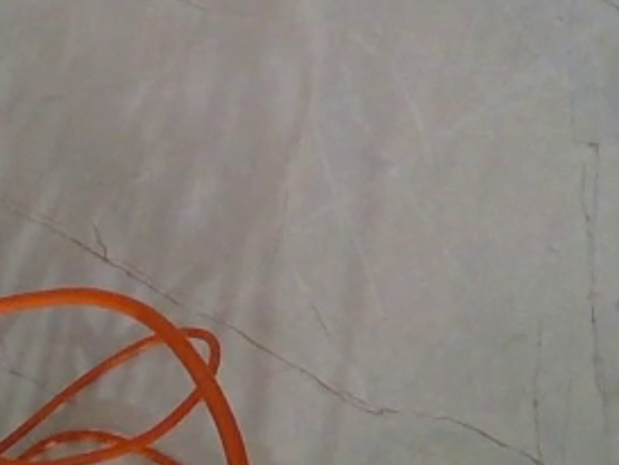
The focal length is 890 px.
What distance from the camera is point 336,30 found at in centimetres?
16.9

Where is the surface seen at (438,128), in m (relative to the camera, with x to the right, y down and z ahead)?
(0.023, -0.019, 0.162)

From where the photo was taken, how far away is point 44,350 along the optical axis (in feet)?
0.56

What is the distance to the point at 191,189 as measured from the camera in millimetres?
170

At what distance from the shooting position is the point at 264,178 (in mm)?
168

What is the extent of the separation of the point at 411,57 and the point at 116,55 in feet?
0.20

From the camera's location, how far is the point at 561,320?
0.501 ft

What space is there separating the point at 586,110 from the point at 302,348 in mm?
64

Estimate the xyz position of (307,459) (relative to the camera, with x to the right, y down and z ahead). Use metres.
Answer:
(-0.001, 0.040, 0.158)

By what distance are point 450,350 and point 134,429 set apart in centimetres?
6.0

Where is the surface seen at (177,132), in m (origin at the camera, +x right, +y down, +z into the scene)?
(-0.026, -0.020, 0.173)

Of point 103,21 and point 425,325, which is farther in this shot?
point 103,21

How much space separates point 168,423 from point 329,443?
0.03 meters

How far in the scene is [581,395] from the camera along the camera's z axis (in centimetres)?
15.0

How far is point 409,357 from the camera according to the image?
0.16 m

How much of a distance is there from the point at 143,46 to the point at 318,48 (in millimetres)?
36

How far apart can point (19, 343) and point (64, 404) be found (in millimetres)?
16

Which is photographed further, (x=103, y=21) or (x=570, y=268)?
(x=103, y=21)

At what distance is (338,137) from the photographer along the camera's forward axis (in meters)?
0.17

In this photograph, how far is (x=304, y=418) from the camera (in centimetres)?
16.0
